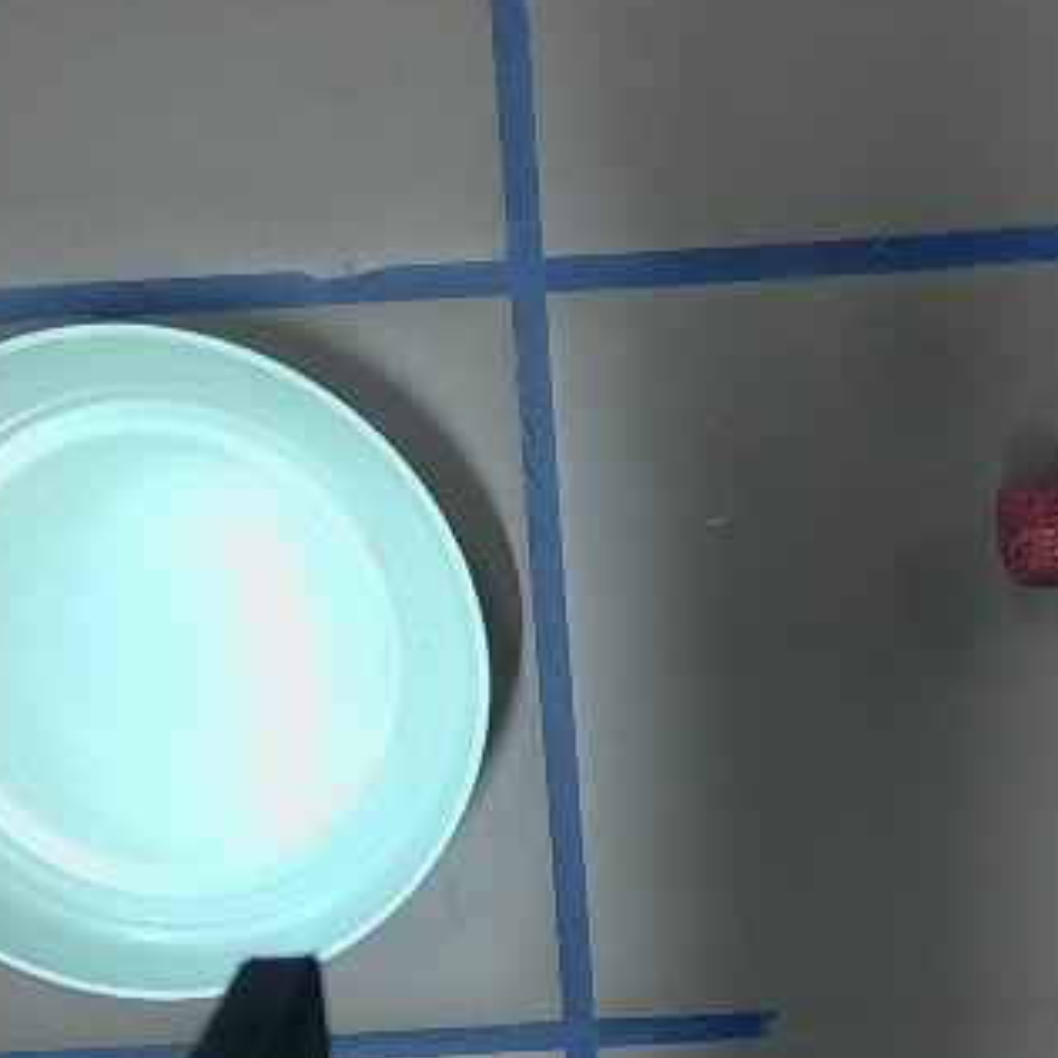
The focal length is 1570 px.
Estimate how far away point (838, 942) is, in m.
0.50
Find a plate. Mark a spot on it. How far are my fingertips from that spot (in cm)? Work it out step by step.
Where the fingertips would meet: at (791, 996), depth ≈ 15.9 cm
Plate: at (142, 657), depth ≈ 46.6 cm
Forward = object depth − fingertip depth = 46.6 − 15.9 = 30.7 cm
Right of the fingertips ≈ -17.1 cm
Down from the fingertips ≈ -2.6 cm
Straight-line distance = √(forward² + right² + down²) = √(30.7² + (-17.1)² + (-2.6)²) = 35.2 cm
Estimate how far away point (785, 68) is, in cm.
43.2
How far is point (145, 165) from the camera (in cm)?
43.7
